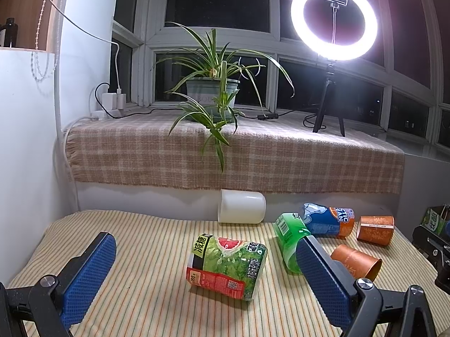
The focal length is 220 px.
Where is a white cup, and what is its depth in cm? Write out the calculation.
Location: (241, 206)
Edges: (240, 224), (243, 191)
Size in pixels = √((243 - 240)² + (224 - 191)²) = 33 px
Real size ≈ 7.0 cm
Depth = focal length × real size / size in pixels = 220 × 7.0 / 33 = 46.7 cm
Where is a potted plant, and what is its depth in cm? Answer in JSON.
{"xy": [212, 91], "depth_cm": 52.4}
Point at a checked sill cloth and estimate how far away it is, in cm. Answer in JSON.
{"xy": [239, 159], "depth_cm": 46.4}
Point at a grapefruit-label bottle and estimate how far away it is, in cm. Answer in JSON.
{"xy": [226, 267], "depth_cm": 25.7}
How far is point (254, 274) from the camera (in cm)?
24.4
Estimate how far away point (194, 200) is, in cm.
50.2
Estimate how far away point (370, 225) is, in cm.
36.7
